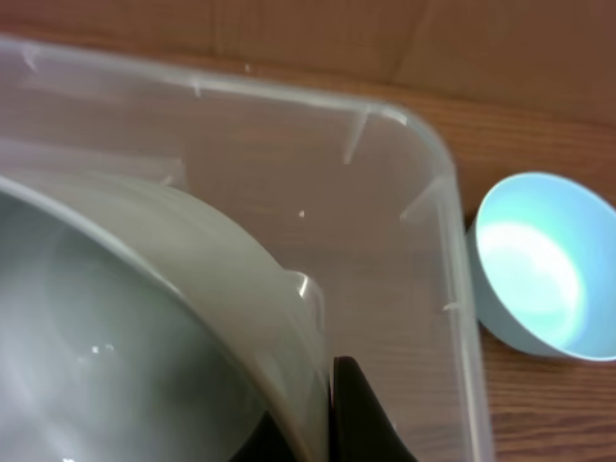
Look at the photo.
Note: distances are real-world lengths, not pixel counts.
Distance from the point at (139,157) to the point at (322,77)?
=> approx. 213 mm
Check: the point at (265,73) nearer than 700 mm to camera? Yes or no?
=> yes
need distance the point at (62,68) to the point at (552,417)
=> approx. 301 mm
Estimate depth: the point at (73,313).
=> approx. 121 mm
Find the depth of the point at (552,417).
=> approx. 245 mm
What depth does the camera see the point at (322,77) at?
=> approx. 342 mm
